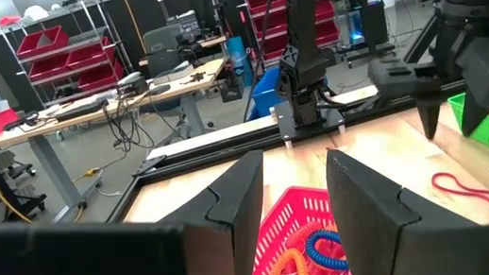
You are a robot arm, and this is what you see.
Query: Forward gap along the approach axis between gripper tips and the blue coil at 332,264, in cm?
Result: Approximately 12.5 centimeters
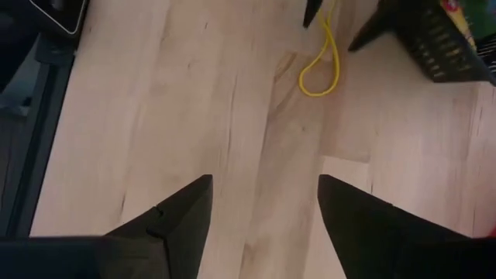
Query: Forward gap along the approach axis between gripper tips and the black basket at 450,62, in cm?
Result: Approximately 11.7 centimeters
